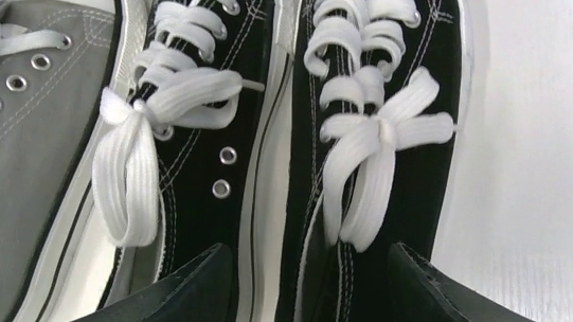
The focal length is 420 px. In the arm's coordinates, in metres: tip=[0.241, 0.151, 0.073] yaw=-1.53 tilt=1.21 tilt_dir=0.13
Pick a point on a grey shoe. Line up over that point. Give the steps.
Grey shoe: pixel (34, 100)
Where the gripper would land: (309, 253)
Gap right in the image ≈ -0.151 m
Gap up in the image ≈ 0.087 m
Image right, in the arm's axes = (cos(yaw), sin(yaw)) = (cos(-1.53), sin(-1.53)) = (0.041, -0.999)
Image up, in the arm's axes = (-sin(yaw), cos(yaw)) = (0.999, 0.041)
Move = gap right × image right + gap up × image up = -0.151 × (0.041, -0.999) + 0.087 × (0.999, 0.041) = (0.081, 0.154) m
Goal = tip + move = (0.241, 0.151) + (0.081, 0.154) = (0.322, 0.305) m
Length of the move = √(0.081² + 0.154²) = 0.174 m
Lined up already (within 0.02 m)? 0.174 ≥ 0.02, so no
